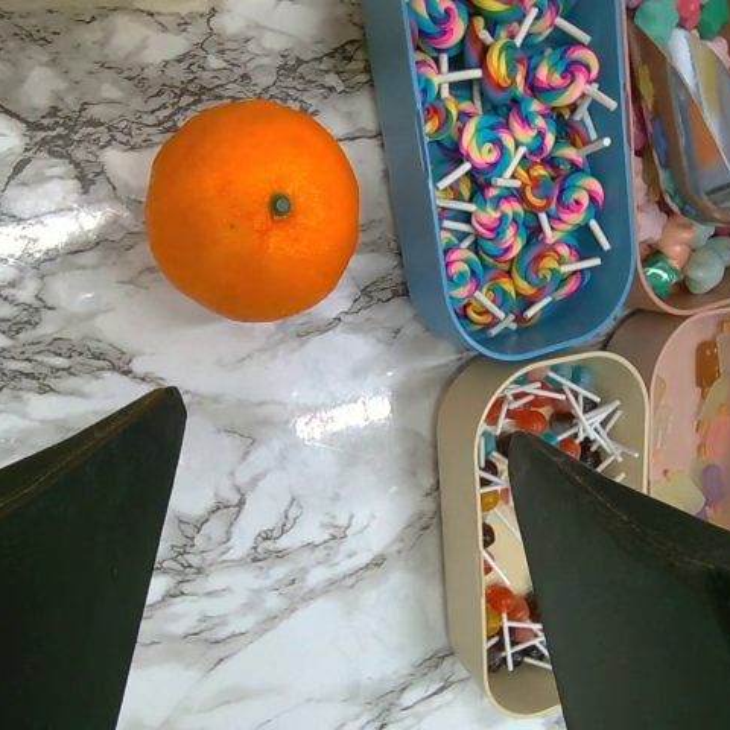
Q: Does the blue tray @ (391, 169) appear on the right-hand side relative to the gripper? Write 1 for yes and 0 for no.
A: 1
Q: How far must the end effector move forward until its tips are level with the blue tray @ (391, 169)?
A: The remaining forward travel before the fingers are even with the blue tray @ (391, 169) is 15.0 cm.
